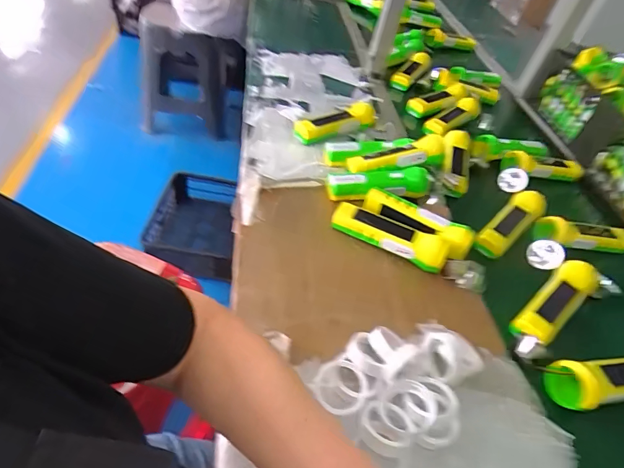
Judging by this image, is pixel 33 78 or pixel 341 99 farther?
pixel 33 78

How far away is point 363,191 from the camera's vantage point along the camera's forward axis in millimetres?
603

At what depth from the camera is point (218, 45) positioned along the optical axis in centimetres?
149.2

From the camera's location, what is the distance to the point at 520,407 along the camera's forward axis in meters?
0.43

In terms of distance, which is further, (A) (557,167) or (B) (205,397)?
(A) (557,167)

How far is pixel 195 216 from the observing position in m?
1.45

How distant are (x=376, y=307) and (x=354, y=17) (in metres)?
0.76

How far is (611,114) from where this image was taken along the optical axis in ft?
2.27

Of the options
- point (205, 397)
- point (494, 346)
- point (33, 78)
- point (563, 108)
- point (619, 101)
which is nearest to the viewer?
point (205, 397)

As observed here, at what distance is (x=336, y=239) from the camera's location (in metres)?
0.57

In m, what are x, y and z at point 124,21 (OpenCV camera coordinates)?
(-0.714, -0.806, 1.508)

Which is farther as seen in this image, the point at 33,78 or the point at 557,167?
the point at 33,78

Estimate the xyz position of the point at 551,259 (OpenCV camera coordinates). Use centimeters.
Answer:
(35.3, 3.8, 58.6)

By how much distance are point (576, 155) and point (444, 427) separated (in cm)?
63.0

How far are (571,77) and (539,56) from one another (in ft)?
0.49

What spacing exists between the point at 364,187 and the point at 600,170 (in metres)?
0.45

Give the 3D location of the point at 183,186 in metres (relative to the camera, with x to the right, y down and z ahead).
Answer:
(-0.450, -0.166, 1.389)

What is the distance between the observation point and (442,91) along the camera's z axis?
0.82 m

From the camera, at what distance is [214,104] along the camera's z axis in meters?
1.52

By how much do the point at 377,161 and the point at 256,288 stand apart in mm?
283

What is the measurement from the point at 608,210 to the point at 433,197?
0.34m

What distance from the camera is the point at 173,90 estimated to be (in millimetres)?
1585

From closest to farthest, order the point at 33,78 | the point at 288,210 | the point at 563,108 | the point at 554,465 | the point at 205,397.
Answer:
the point at 205,397 → the point at 554,465 → the point at 288,210 → the point at 563,108 → the point at 33,78
